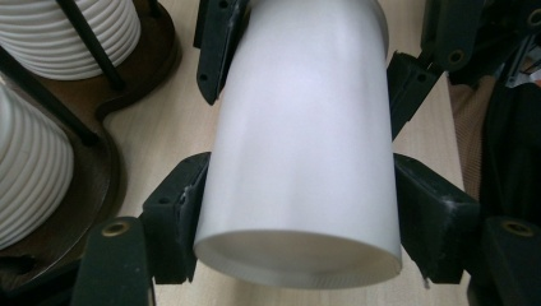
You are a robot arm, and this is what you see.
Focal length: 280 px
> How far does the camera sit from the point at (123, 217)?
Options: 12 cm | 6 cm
6 cm
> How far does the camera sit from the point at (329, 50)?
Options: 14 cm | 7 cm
7 cm
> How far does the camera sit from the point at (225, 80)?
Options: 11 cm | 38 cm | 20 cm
11 cm
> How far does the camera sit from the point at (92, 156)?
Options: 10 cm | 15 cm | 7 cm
15 cm
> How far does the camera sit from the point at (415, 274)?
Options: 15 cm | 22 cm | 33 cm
15 cm
